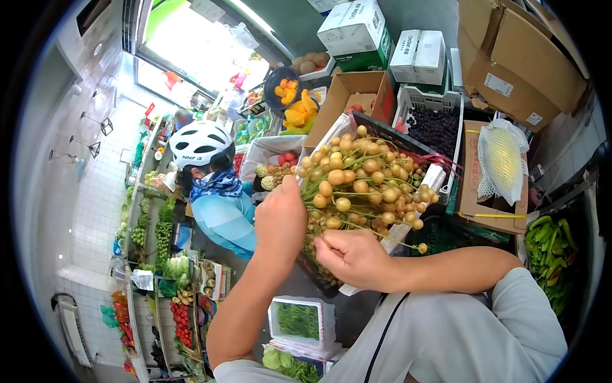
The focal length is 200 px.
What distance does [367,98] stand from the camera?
1.083 metres

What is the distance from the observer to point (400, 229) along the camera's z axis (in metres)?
0.422

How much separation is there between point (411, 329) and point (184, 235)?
163.50 inches

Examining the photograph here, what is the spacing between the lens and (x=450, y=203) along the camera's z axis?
2.721 feet

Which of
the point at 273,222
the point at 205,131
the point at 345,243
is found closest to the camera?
the point at 345,243

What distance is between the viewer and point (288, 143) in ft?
3.741

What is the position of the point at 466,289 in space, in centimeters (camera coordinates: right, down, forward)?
(26.7, 16.8, 23.0)

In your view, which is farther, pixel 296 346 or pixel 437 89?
pixel 296 346

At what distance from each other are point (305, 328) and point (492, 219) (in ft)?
5.360

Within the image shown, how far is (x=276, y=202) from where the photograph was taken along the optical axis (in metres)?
0.272

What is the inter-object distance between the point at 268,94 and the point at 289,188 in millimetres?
1452

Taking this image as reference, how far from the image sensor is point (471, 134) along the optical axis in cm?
68.5

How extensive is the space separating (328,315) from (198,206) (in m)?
1.295

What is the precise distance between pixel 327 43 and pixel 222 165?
0.808 meters

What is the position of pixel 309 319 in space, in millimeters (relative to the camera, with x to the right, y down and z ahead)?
(-31, 1069, 1407)

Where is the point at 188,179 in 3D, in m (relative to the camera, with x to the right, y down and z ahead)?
(-0.490, -0.053, 0.659)

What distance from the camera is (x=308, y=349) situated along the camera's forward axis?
1204 millimetres

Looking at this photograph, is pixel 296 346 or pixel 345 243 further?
pixel 296 346

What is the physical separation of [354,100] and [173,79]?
3.041 m

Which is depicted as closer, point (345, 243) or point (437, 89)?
point (345, 243)

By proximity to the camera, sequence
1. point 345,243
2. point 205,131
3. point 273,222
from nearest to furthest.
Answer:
point 345,243 → point 273,222 → point 205,131

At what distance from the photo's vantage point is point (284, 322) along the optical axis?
153.4 cm

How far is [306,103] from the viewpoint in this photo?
123.8 centimetres
